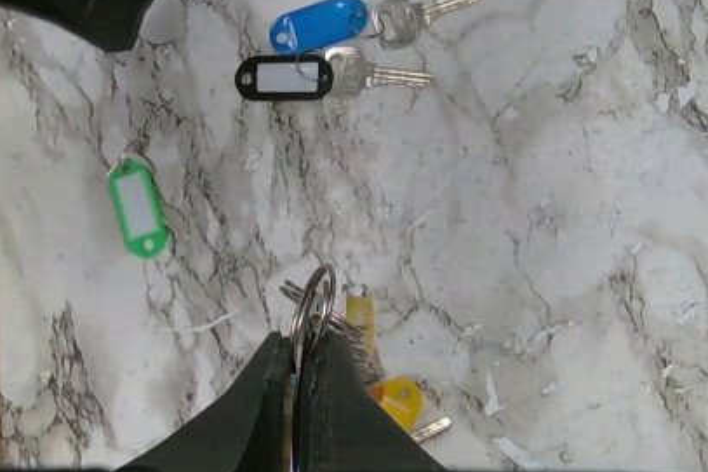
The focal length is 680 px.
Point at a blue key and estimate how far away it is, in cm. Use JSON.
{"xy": [338, 20], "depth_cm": 32.5}
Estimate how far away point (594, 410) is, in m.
0.299
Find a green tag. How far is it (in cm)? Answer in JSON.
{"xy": [133, 190], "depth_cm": 33.4}
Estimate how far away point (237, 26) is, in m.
0.337
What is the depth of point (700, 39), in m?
0.305
